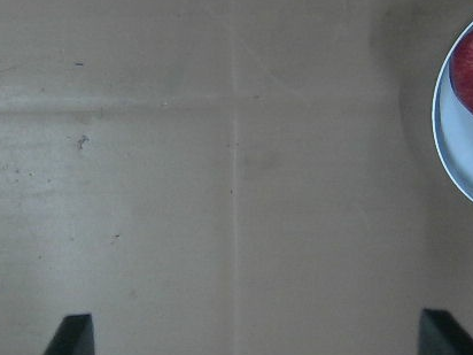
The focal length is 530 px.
> What's the spacing between the jaw tips and the plate at 467,140?
31.5 centimetres
